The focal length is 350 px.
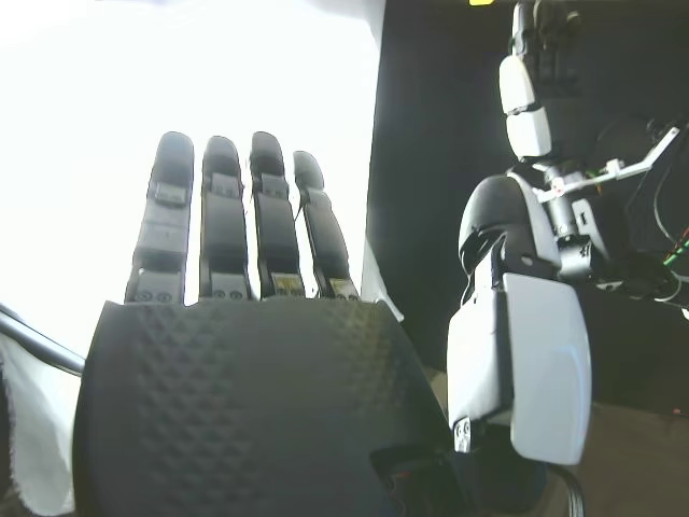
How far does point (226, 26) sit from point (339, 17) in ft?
0.584

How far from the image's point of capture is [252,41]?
1.338 feet

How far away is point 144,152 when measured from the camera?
1.193 ft

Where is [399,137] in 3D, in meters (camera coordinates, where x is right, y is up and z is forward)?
(0.096, 0.252, 0.613)

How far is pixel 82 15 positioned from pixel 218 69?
0.135m

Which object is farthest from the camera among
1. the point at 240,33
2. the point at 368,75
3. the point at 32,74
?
the point at 368,75

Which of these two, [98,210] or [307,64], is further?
[307,64]

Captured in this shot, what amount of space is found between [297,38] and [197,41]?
0.140 m

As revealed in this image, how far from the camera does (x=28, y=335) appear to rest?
326mm

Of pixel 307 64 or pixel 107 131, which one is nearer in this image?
pixel 107 131

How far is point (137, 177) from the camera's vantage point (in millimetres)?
364

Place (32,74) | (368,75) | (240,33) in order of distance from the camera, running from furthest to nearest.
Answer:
(368,75) → (240,33) → (32,74)

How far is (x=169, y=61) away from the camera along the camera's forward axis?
13.98 inches

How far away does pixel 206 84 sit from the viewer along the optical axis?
38.7 centimetres

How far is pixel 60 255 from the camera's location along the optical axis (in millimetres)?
335

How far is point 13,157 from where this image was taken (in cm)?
29.2

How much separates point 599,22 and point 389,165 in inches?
18.48

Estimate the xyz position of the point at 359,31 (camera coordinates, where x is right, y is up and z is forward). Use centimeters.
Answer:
(1.9, 36.9, 50.2)

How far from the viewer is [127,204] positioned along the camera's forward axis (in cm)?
36.5

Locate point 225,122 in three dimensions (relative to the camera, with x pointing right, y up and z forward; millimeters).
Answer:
(-148, 190, 415)

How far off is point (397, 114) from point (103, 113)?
1.461ft

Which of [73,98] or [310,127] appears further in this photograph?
[310,127]

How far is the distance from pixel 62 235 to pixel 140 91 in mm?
168
